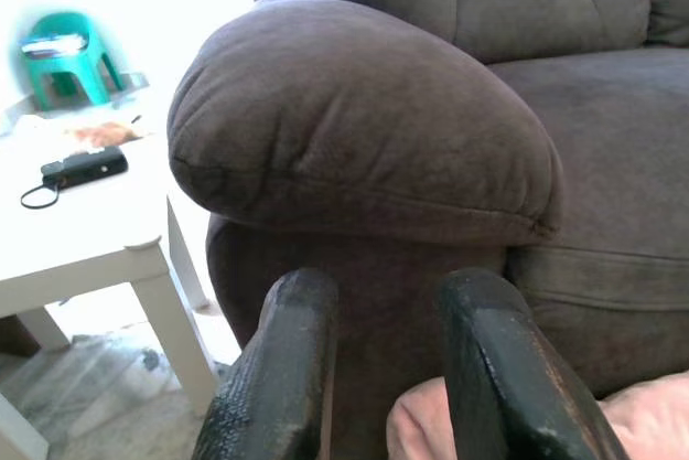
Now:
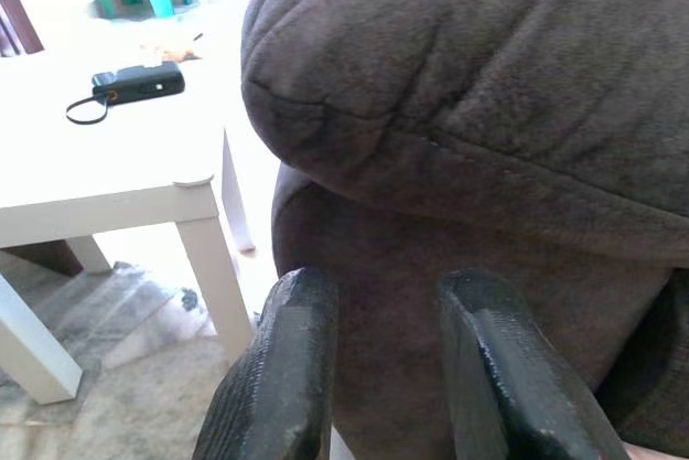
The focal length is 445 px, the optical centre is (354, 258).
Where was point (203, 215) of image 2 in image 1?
[155, 272]
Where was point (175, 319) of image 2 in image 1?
[138, 380]
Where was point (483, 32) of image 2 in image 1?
[307, 116]
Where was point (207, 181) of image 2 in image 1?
[156, 242]
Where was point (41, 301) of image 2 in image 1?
[1, 384]
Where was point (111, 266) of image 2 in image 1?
[70, 340]
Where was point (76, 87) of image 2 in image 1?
[26, 178]
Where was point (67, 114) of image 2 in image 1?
[22, 201]
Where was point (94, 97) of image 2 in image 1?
[45, 185]
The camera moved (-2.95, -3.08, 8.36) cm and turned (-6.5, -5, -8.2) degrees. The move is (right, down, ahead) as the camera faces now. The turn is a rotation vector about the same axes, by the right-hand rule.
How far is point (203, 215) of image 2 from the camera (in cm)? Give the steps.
Same point in image 1: (155, 272)
Lens distortion: small
With the camera's turn undone = (155, 272) rotated by (6.5, 5, 8.2) degrees = (202, 197)
Shift in y = 197 - 215 = -18 px
Pixels from centre = 197 - 258 = -61 px
Depth = (focal length × move down - pixels from centre × move ahead) / shift = (445 × (-3.08) - (-61) × 8.36) / (-18) = (-1370.6 - (-509.96)) / (-18) = -860.64 / (-18) = 47.8 cm
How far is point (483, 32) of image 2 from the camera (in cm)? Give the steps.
Same point in image 1: (307, 116)
Lens distortion: small
With the camera's turn undone = (307, 116) rotated by (6.5, 5, 8.2) degrees = (370, 56)
Shift in x = 370 - 483 = -113 px
Pixels from centre = 370 - 354 = 16 px
Depth = (focal length × move right - pixels from centre × move ahead) / shift = (445 × (-2.95) - 16 × 8.36) / (-113) = (-1312.75 - 133.76) / (-113) = -1446.51 / (-113) = 12.8 cm
